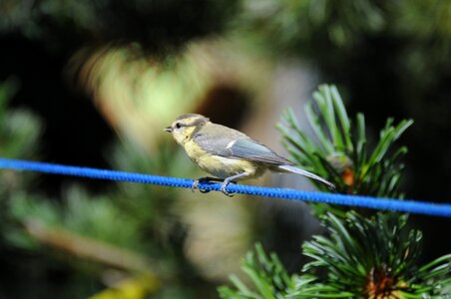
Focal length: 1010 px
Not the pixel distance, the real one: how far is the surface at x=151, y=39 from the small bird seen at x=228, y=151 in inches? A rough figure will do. 6
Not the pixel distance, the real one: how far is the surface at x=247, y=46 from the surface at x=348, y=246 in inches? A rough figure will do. 14
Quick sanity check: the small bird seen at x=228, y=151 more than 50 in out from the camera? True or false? false
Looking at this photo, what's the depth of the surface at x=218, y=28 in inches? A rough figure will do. 30
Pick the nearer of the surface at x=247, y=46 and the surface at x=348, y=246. surface at x=348, y=246
